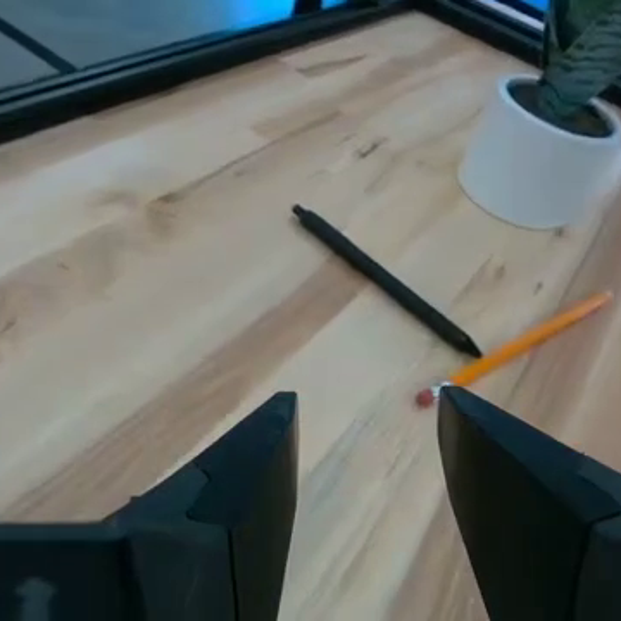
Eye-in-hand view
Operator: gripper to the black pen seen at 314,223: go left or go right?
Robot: left
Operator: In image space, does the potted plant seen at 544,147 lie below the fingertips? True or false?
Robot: false
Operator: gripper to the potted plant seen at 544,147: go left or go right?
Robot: right
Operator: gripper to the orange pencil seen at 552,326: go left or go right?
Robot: right
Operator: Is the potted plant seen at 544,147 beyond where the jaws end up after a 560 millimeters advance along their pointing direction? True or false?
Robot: false
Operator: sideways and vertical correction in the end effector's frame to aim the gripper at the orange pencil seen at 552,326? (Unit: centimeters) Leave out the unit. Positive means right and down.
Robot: [13.3, 6.6]
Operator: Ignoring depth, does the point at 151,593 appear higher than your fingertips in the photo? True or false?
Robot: false
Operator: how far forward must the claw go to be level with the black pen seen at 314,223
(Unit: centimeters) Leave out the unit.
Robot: 25.1
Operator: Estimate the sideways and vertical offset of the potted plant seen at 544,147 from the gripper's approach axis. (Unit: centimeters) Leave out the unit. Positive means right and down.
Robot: [14.2, -3.5]
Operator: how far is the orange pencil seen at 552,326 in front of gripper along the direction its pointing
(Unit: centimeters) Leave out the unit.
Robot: 21.9
